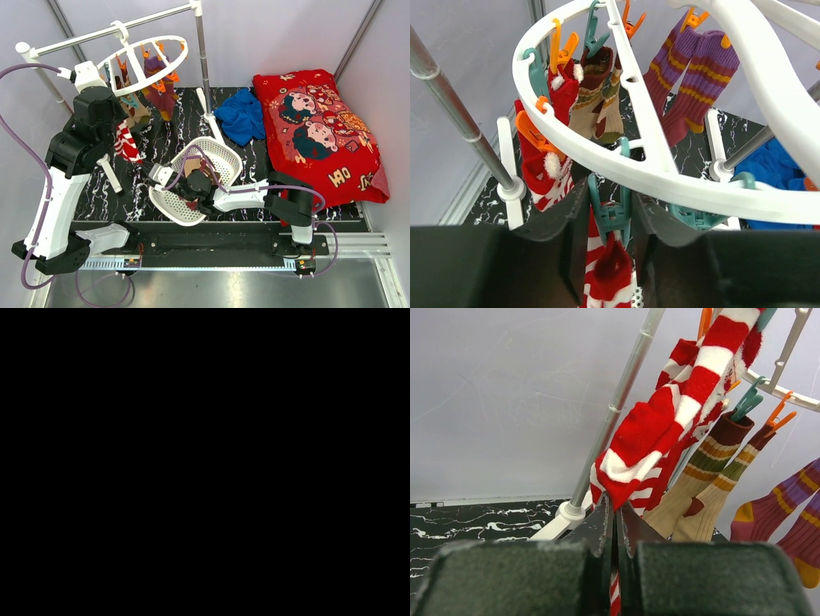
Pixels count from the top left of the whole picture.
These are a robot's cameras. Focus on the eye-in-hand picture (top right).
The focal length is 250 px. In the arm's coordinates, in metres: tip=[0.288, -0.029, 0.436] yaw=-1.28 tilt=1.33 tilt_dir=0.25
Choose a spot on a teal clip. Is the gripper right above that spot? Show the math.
Teal clip: at (612, 212)
Where the gripper would land: (612, 188)
Error right in the image ≈ 0.000 m
Error up in the image ≈ -0.015 m
Image right, in the arm's axes = (cos(yaw), sin(yaw)) = (cos(-1.28), sin(-1.28)) = (0.287, -0.958)
Image up, in the arm's axes = (-sin(yaw), cos(yaw)) = (0.958, 0.287)
Move = error right × image right + error up × image up = 0.000 × (0.287, -0.958) + (-0.015) × (0.958, 0.287) = (-0.014, -0.004) m
Target = tip + move = (0.288, -0.029) + (-0.014, -0.004) = (0.274, -0.033) m
Length of the move = √((-0.014)² + (-0.004)²) = 0.015 m
Lined up (within 0.02 m)? 0.015 < 0.02, so yes
